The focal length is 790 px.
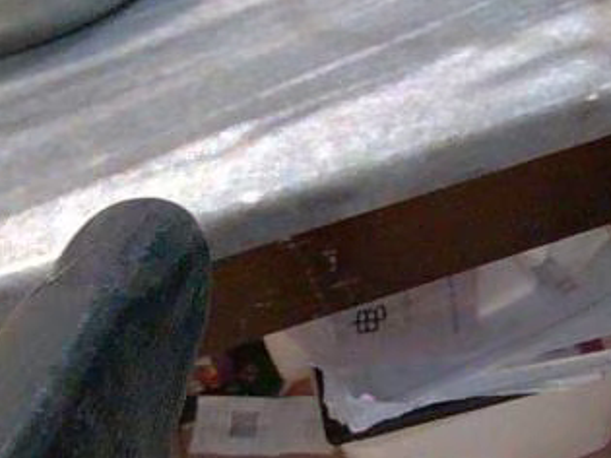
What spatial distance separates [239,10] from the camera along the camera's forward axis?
273 mm

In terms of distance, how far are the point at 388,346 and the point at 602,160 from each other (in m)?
0.50

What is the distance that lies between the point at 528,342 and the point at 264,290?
1.673 ft

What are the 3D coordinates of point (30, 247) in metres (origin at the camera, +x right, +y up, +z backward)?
(-0.069, -0.004, -0.210)

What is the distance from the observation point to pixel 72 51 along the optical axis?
0.28 meters

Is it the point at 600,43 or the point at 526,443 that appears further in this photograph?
the point at 526,443

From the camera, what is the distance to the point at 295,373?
2.710 feet

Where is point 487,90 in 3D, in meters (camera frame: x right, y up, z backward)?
(0.051, 0.039, -0.215)

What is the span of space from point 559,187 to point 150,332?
0.17 meters

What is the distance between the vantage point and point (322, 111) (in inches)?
8.83

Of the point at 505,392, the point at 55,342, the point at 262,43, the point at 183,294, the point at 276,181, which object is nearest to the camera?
the point at 55,342

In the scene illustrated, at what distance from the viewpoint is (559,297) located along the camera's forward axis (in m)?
0.70

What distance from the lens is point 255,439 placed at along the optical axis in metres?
0.94

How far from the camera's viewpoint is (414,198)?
8.39 inches

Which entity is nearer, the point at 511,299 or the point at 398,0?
the point at 398,0

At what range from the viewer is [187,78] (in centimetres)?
25.0

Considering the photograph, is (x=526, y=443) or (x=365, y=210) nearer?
(x=365, y=210)

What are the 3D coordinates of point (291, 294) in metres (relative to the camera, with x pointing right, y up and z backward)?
(-0.003, -0.018, -0.226)

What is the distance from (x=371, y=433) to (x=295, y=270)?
1.588 ft

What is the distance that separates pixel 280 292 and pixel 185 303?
0.13 metres

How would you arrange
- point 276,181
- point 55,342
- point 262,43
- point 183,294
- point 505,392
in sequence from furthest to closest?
point 505,392, point 262,43, point 276,181, point 183,294, point 55,342

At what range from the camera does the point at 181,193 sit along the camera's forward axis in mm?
211

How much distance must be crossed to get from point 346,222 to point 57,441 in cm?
15.3
